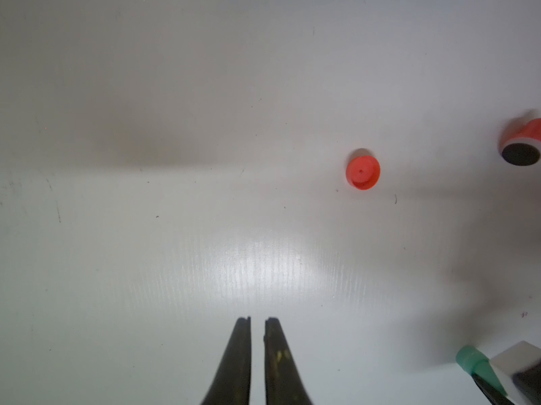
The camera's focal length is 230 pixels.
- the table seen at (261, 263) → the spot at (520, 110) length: 26 cm
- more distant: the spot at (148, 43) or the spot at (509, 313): the spot at (509, 313)
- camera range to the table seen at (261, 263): 20 cm
